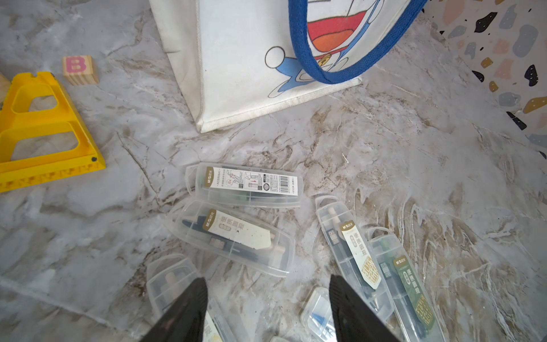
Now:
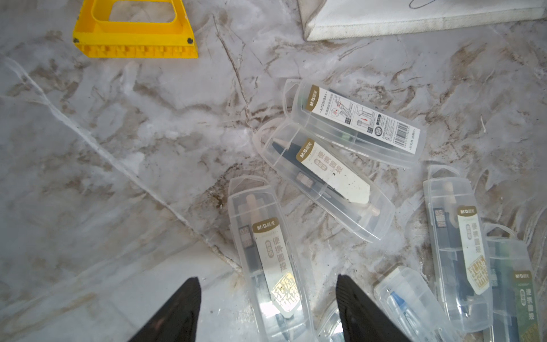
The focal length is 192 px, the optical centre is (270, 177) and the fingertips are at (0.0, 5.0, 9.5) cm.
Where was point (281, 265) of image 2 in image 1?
[206, 329]
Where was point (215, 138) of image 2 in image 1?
[130, 231]
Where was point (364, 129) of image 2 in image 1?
[255, 188]
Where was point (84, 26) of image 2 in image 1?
out of view
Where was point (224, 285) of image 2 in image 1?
out of view
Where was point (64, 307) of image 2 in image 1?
out of view
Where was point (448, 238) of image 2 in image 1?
[344, 250]
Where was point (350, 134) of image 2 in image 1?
[246, 195]
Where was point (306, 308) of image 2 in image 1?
out of view
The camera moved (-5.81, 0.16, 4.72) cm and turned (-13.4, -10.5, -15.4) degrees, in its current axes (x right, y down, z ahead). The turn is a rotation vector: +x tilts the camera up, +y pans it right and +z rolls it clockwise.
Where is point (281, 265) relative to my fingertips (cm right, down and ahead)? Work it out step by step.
Same point in image 1: (206, 329)
Lens distortion: small
Corrected for the turn = (206, 329) rotated by (13.4, 10.5, 15.4) degrees = (223, 248)
Shift in x = 223 - 281 = -58 px
Pixels from centre = 223 - 270 = -47 px
Depth = (focal length * move right - pixels from centre * move ahead) / shift = (192 * (-5.81) - (-47) * 4.72) / (-58) = (-1115.52 - (-221.84)) / (-58) = -893.68 / (-58) = 15.4 cm
Right of the camera ~ 0.9 cm
Down from the camera ~ 6.6 cm
From the fingertips = (right, down, depth) - fingertips = (0.9, 6.6, 15.4) - (0.0, 5.0, 9.5) = (0.9, 1.6, 5.9) cm
If I closed now, would that point be between the fingertips? no
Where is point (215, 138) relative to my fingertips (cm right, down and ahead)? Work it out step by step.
Same point in image 1: (130, 231)
Lens distortion: small
Corrected for the turn = (130, 231) rotated by (13.4, 10.5, 15.4) degrees = (177, 152)
Shift in x = 177 - 215 = -38 px
Pixels from centre = 177 - 270 = -93 px
Depth = (focal length * move right - pixels from centre * move ahead) / shift = (192 * (-5.81) - (-93) * 4.72) / (-38) = (-1115.52 - (-438.96)) / (-38) = -676.56 / (-38) = 17.8 cm
Right of the camera ~ -5.1 cm
Down from the camera ~ -3.4 cm
From the fingertips = (right, down, depth) - fingertips = (-5.1, -3.4, 17.8) - (0.0, 5.0, 9.5) = (-5.1, -8.4, 8.3) cm
If I closed now, would that point be between the fingertips? no
